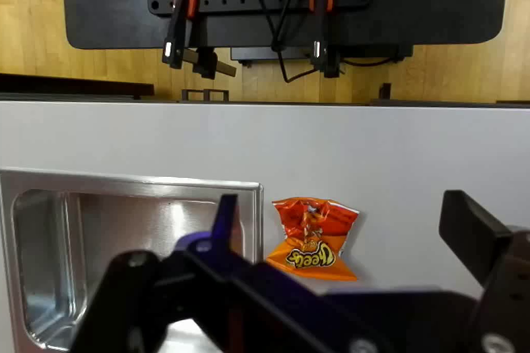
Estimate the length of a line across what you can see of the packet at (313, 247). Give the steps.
True size ≈ 10.5 cm
Opposite edges: (310, 277), (319, 199)
Apparent size = sqrt((319 - 310)^2 + (277 - 199)^2) = 79 px
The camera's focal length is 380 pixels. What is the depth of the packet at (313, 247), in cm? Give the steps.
Depth = focal length * true size / apparent size = 380 * 10.5 / 79 = 50.5 cm
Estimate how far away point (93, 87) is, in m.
1.146
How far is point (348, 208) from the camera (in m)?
0.506
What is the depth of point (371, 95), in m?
1.325
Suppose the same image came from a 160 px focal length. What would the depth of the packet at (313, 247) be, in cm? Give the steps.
Depth = focal length * true size / apparent size = 160 * 10.5 / 79 = 21.3 cm
